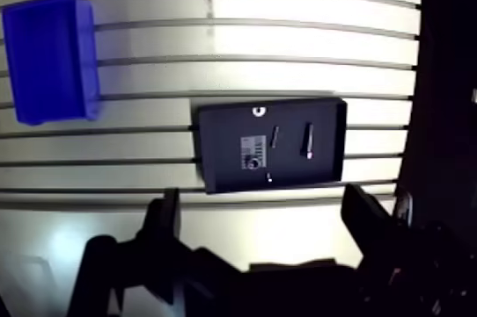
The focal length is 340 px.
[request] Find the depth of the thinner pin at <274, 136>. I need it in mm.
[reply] 478 millimetres or so.
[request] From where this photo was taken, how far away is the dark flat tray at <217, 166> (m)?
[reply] That's 0.496 metres.
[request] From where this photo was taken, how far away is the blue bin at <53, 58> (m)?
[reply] Approximately 0.430 metres.
